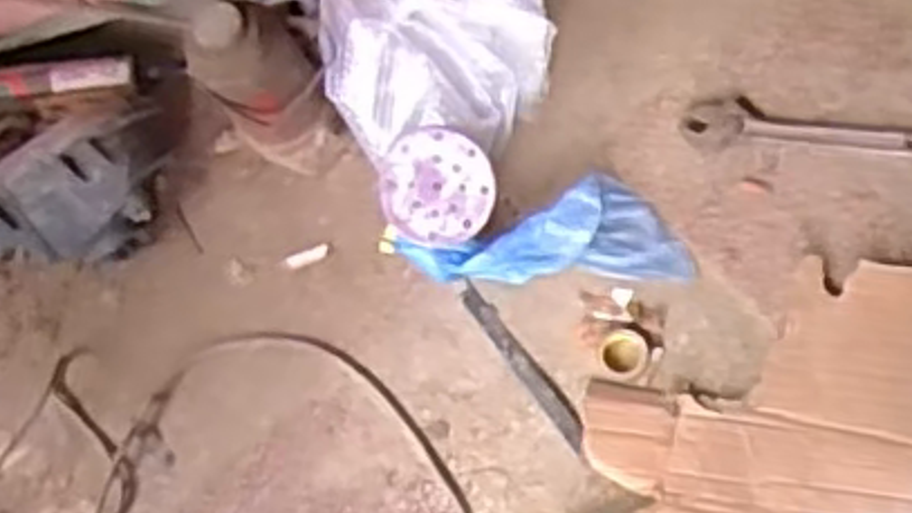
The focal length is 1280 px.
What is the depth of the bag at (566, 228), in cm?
154.2
